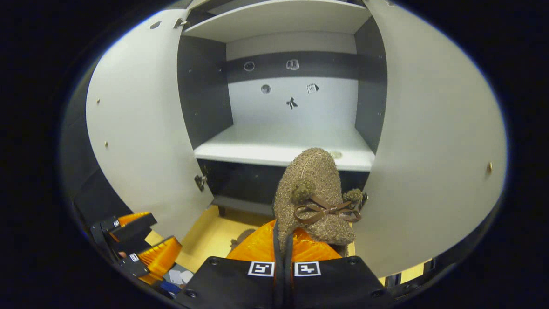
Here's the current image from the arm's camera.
Q1. Can you tell how far the surface at (312, 203) is from the camera? Use a full sentence.
A1. In camera coordinates, the surface at (312, 203) has a depth of 119 millimetres.

Q2. The surface at (219, 218): more than 1200 millimetres from the lens or not?
A2. no

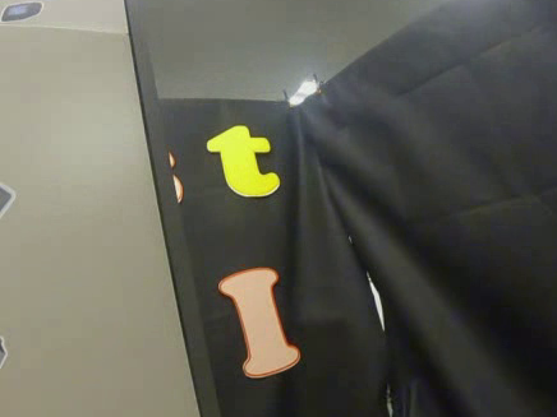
Q3. Can you tell how far the surface at (549, 291) is from the camera? Use a full sentence.
A3. In camera coordinates, the surface at (549, 291) has a depth of 664 millimetres.

Q4. The surface at (3, 77): more than 600 millimetres from the lens or not?
A4. no

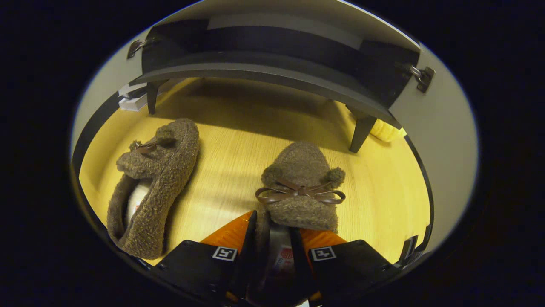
Q5. Can you tell how far the surface at (248, 143) is from the camera? Use a full sentence.
A5. In camera coordinates, the surface at (248, 143) has a depth of 203 millimetres.

Q6. The surface at (248, 214): more than 60 millimetres from the lens or not?
A6. yes

